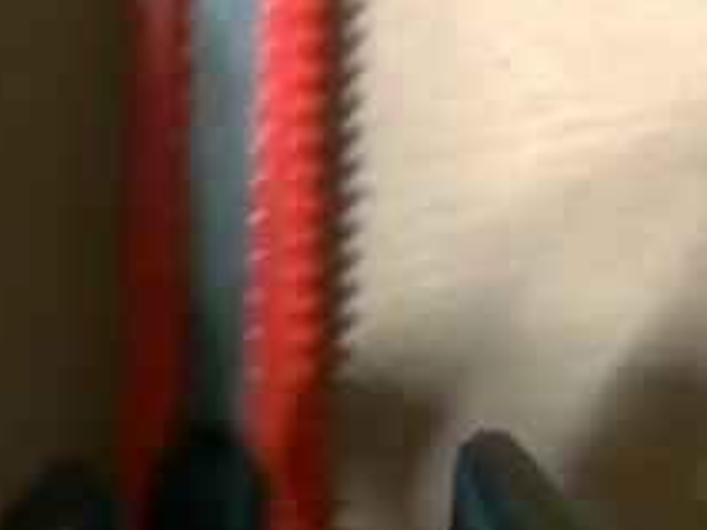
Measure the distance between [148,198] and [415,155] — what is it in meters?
0.035

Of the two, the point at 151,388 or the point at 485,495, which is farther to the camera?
the point at 151,388

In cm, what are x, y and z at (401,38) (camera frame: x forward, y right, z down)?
(13.9, 0.6, -3.0)

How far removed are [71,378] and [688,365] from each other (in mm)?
82

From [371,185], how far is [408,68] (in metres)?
0.016

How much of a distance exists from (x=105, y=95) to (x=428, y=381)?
0.057 m

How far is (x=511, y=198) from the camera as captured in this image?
144mm

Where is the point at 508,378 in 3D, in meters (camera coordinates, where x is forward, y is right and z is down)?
(0.148, 0.020, 0.015)

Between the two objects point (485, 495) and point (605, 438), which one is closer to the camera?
point (485, 495)

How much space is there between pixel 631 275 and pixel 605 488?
29 millimetres

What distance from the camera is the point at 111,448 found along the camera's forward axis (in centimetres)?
14.4

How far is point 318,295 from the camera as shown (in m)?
0.141

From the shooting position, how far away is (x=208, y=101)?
0.129 metres

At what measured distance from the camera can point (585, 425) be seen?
0.491 feet

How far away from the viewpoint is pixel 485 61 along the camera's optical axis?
141 mm

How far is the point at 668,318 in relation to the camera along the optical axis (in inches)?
5.81

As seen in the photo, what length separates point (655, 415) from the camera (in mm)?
150

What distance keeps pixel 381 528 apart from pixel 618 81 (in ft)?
0.220

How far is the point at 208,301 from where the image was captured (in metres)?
0.133

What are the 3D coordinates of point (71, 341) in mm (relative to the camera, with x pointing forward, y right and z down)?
(144, -37, 10)
